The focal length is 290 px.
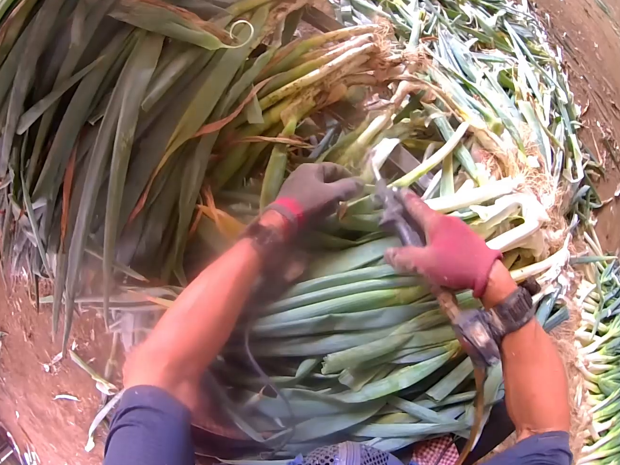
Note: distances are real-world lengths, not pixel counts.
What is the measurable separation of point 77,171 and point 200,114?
0.180m

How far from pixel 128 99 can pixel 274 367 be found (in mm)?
391

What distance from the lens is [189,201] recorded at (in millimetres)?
369

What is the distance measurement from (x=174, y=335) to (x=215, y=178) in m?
0.250

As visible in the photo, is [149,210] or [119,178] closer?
[119,178]

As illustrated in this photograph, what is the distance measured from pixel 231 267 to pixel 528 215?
495 mm

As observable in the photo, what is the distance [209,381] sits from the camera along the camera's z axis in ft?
0.956

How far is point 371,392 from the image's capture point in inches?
12.90

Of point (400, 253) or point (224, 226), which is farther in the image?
point (224, 226)

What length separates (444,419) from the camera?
32.3 centimetres

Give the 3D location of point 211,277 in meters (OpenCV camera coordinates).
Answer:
(-0.100, 0.046, 0.283)

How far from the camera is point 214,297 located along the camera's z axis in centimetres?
27.1

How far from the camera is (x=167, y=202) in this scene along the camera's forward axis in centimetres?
36.9

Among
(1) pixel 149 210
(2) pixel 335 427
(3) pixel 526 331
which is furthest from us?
(1) pixel 149 210

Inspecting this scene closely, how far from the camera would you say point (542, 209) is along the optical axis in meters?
0.411

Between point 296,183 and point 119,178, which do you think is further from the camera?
point 296,183

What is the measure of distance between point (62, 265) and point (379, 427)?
0.485 meters

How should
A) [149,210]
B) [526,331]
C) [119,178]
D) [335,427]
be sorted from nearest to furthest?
[526,331], [119,178], [335,427], [149,210]

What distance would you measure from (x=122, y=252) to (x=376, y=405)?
16.43 inches

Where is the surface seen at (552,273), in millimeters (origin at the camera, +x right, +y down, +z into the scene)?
(486, 86, 428)

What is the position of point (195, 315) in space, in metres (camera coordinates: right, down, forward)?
(-0.108, 0.079, 0.253)

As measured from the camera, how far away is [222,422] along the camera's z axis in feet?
0.924

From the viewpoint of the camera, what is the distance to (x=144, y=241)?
1.210ft
